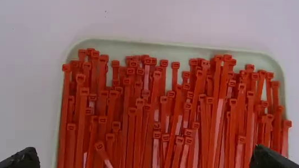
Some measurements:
The side-to-side move that centers the gripper on the pale green tray at column 79, row 49 is 75 mm to the left.
In the pointing direction, the distance still to close between the jaws and the pale green tray at column 79, row 49 is 168 mm.
